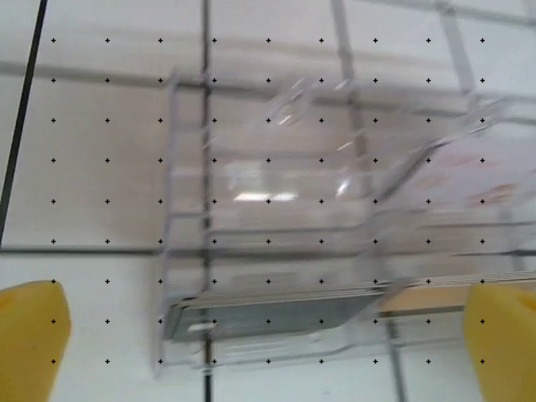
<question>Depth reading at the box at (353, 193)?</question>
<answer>Around 27.4 centimetres.</answer>
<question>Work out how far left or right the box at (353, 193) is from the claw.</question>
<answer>About 5.5 centimetres right, I think.</answer>
